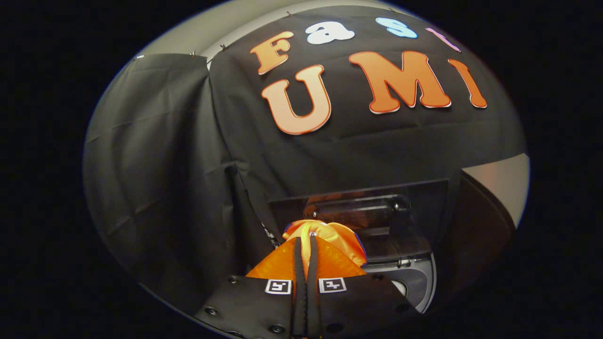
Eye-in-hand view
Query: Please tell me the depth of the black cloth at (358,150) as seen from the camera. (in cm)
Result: 60 centimetres
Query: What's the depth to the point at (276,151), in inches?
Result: 31 inches
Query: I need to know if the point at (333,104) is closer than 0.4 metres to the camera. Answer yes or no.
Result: no
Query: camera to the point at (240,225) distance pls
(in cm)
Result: 77 centimetres
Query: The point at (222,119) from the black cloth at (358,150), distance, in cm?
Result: 75 centimetres
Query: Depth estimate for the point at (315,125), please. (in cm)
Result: 63 centimetres
